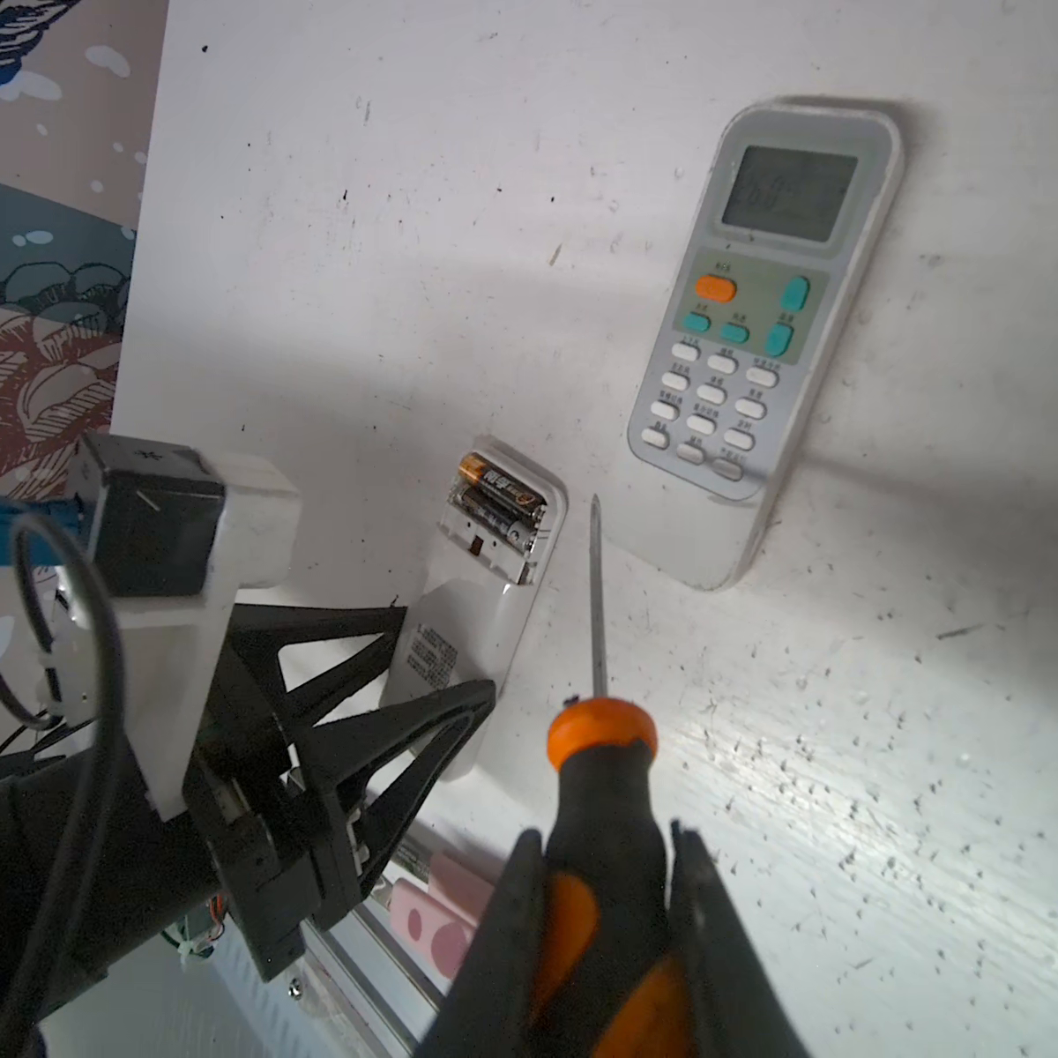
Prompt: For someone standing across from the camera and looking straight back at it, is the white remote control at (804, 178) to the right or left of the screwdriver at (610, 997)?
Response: left

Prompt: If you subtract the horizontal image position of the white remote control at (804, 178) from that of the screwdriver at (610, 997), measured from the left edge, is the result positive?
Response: no

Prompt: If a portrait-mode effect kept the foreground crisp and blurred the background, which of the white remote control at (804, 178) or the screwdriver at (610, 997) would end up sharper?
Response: the screwdriver

